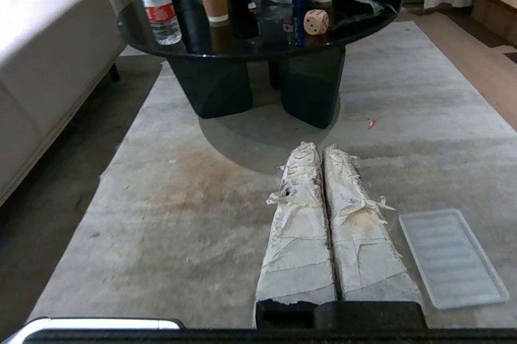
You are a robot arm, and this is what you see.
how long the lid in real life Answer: about 0.271 metres
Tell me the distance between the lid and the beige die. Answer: about 0.705 metres
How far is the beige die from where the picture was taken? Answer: about 0.766 metres
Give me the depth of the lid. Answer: about 0.799 metres
